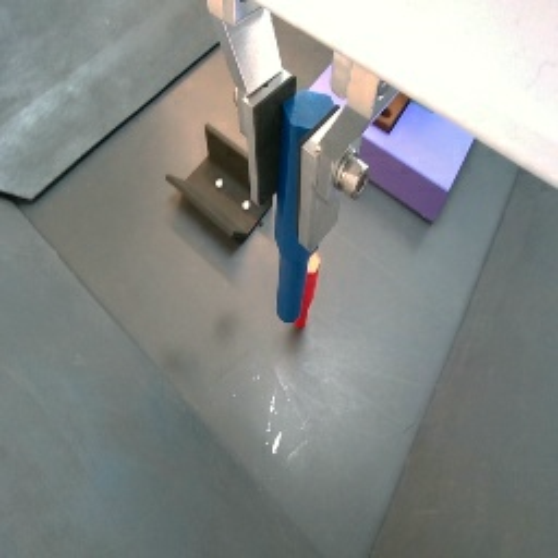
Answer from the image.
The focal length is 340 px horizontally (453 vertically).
| less depth (pixel (x=232, y=306) vs pixel (x=467, y=515)) | pixel (x=467, y=515) |
| lens-to-pixel (x=399, y=40) distance | 6.8 cm |
| nearest pick (pixel (x=508, y=402), pixel (x=101, y=491)) | pixel (x=101, y=491) |
| sensor-to-pixel (x=310, y=498) distance | 34.1 cm |
| depth reading for pixel (x=245, y=508) | 31.0 cm |
| pixel (x=399, y=40) / pixel (x=467, y=515) distance | 31.6 cm |
| spatial distance pixel (x=245, y=508) to pixel (x=232, y=306) | 17.8 cm |
| pixel (x=508, y=402) ↔ pixel (x=101, y=491) distance | 36.0 cm |
